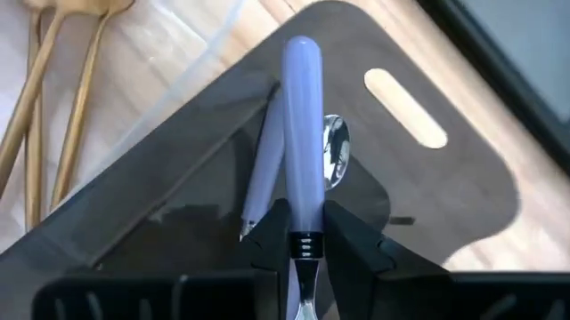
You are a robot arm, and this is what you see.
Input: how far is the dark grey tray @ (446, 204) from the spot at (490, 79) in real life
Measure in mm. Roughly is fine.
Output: 137 millimetres.
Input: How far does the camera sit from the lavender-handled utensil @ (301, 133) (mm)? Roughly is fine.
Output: 103 millimetres.
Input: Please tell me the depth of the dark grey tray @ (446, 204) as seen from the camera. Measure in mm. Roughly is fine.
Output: 226 millimetres.
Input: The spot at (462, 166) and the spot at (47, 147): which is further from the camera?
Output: The spot at (462, 166).
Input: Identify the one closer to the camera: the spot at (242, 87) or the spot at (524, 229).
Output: The spot at (242, 87).
